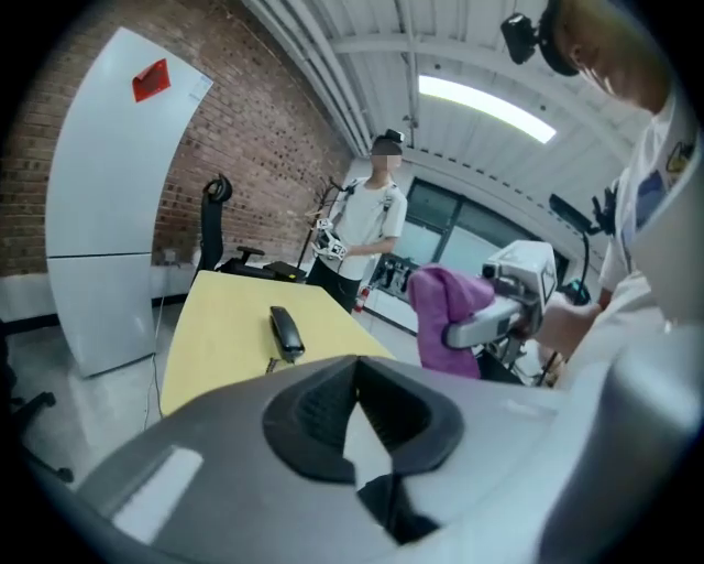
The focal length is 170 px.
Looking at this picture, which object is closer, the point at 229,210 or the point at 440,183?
the point at 229,210

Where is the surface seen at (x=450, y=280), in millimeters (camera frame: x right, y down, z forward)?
(84, 4, 133)

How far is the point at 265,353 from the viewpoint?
331mm

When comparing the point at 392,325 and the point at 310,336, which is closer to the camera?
the point at 310,336

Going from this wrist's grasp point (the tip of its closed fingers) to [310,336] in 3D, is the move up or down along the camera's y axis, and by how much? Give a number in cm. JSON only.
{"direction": "down", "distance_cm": 12.5}

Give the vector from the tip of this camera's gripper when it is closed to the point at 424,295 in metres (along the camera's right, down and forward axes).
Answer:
(0.058, -0.035, 0.039)

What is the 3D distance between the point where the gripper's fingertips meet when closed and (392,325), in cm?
279.6

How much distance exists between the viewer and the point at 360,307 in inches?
104.10

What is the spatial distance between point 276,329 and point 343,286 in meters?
0.688

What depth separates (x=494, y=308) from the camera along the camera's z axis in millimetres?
134

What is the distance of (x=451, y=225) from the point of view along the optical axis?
8.415 ft

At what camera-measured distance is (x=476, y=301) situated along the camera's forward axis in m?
0.129

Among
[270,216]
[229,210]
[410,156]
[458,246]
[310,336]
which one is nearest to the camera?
[310,336]

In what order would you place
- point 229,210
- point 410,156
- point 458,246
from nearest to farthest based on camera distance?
point 229,210 → point 410,156 → point 458,246

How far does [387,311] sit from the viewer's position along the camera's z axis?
2777 millimetres

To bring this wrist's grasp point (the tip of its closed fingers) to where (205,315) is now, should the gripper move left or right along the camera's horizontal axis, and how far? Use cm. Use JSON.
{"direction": "left", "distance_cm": 39.2}

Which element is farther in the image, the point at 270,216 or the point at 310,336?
the point at 270,216

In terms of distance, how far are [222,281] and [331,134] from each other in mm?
2432

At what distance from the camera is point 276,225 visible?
6.265 feet

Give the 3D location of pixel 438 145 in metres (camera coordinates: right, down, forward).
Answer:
(1.215, -1.891, 1.885)

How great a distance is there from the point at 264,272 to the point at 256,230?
1.060 m

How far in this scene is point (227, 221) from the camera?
4.193ft

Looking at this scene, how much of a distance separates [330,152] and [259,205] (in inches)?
53.74

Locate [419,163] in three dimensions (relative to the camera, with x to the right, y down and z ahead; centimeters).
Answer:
(102.8, -178.1, 222.6)

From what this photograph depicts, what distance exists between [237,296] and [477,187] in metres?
3.093

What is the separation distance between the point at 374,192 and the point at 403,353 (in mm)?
1964

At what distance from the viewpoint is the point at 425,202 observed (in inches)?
104.47
